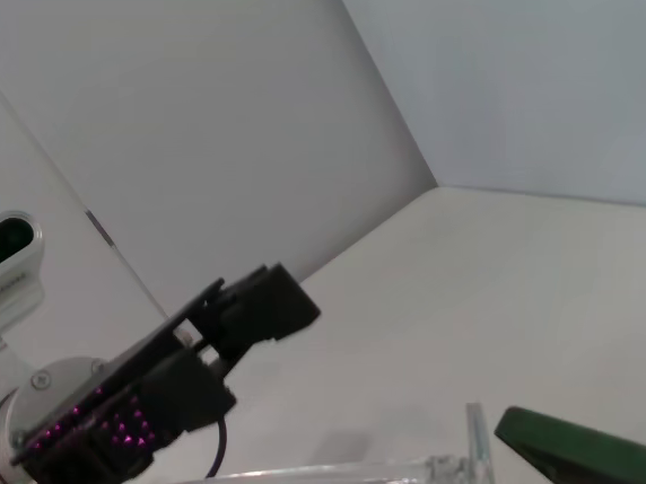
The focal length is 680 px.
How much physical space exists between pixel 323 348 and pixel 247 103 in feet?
0.895

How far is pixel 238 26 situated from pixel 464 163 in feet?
0.915

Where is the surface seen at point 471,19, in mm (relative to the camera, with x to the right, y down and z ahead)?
(125, -188, 585)

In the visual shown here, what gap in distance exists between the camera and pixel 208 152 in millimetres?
726

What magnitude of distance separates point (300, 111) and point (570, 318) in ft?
1.243

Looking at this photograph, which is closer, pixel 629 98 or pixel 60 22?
pixel 629 98

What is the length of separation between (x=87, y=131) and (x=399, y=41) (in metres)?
0.320

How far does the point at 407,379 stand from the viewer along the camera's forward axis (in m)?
0.555

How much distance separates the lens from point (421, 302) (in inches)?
25.60

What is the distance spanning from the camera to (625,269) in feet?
1.770

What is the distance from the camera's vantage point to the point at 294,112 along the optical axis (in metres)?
0.757

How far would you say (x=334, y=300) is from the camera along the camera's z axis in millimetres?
745

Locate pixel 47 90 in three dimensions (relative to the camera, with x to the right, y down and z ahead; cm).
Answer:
(-25.9, -14.2, 64.9)

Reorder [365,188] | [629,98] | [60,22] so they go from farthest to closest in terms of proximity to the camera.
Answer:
[365,188]
[60,22]
[629,98]

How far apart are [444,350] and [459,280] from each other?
0.107m

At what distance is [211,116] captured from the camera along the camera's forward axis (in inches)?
28.32

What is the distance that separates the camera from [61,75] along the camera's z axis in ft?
2.134

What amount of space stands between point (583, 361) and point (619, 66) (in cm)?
21.1

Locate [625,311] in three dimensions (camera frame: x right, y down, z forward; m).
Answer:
(0.216, 0.050, 0.495)

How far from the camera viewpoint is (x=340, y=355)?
0.640 m

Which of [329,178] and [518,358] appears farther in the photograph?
[329,178]

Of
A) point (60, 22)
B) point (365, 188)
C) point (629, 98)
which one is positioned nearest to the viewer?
point (629, 98)

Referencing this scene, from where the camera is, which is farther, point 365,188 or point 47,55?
point 365,188
